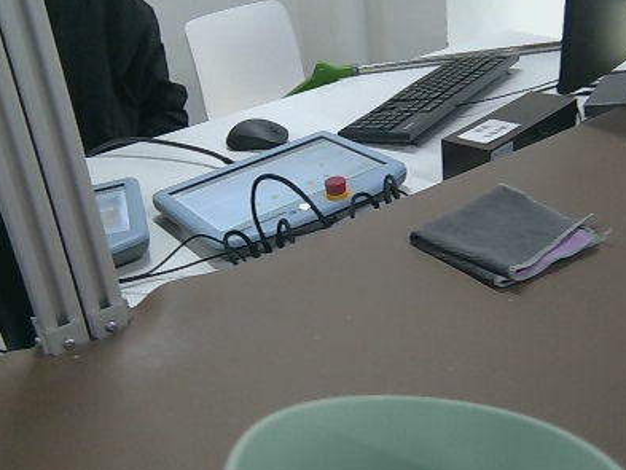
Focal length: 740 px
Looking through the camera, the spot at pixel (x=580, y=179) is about seven hundred fifty-one millimetres away.
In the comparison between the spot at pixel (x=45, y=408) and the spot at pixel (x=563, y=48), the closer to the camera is the spot at pixel (x=45, y=408).
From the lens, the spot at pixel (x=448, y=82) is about one thousand three hundred twenty-four millimetres away.
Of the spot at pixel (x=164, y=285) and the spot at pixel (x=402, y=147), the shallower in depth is the spot at pixel (x=164, y=285).
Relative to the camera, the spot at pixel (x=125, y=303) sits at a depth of six hundred three millimetres.
